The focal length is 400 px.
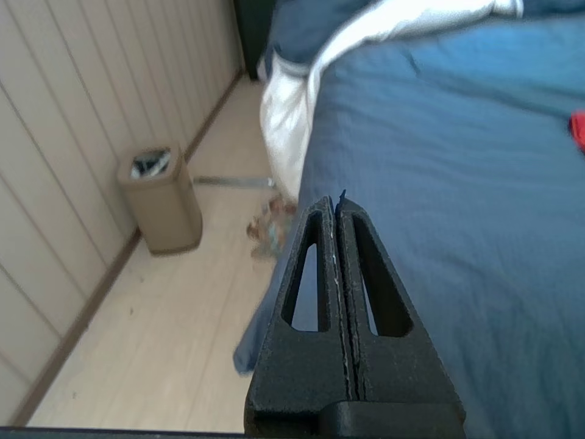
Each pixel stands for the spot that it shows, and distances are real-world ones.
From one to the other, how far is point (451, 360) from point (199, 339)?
78.4 centimetres

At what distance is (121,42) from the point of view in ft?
3.985

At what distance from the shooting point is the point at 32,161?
934 millimetres

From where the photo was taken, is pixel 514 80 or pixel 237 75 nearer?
pixel 514 80

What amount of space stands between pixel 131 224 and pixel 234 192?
14.53 inches

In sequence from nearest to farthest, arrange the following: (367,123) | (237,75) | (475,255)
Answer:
(475,255)
(367,123)
(237,75)

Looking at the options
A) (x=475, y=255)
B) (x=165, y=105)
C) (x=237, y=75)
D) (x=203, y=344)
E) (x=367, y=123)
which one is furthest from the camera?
(x=237, y=75)

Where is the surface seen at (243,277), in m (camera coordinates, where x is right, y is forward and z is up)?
(-0.147, 1.178, -0.170)

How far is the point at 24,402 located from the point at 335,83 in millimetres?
1022

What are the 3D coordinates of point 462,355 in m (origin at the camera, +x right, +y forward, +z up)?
(0.165, 0.384, -0.133)

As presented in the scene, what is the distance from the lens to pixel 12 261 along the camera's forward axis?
0.901 metres

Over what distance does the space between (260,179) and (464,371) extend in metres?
1.168

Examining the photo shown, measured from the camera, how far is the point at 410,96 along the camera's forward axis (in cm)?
65.7

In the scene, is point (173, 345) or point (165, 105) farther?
point (165, 105)

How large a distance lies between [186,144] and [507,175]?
4.521 ft

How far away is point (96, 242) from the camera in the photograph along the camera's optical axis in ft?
3.804

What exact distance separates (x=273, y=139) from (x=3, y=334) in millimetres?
773

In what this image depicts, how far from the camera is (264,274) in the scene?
1.181 meters

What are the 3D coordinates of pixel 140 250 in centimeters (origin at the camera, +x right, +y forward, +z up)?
(-49.9, 130.2, -10.0)

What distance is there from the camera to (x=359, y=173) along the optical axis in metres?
0.511

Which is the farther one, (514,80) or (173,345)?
(173,345)

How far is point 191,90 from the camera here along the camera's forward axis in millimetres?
1645

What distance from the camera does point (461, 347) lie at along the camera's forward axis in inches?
15.01
